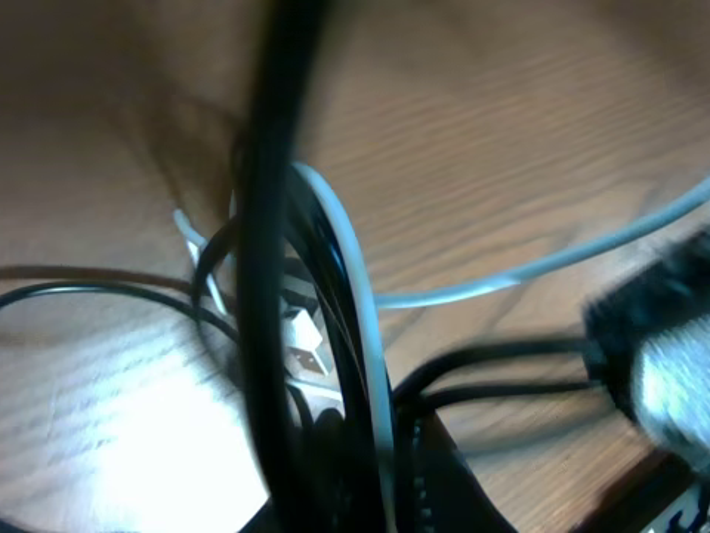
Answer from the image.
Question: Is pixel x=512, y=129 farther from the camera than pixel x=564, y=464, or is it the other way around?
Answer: Pixel x=564, y=464, by depth.

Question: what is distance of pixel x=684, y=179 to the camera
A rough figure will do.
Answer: I'd estimate 329 mm.

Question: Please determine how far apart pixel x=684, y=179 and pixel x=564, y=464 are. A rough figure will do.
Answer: Just about 217 mm.

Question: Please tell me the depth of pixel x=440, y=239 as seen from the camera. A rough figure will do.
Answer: 250 mm or so.

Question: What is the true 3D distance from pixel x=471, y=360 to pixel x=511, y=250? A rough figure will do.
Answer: About 66 mm, straight-line.

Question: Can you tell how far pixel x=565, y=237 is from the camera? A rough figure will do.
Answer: Pixel x=565, y=237 sits about 288 mm away.

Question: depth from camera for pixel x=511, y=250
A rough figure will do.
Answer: I'd estimate 271 mm.

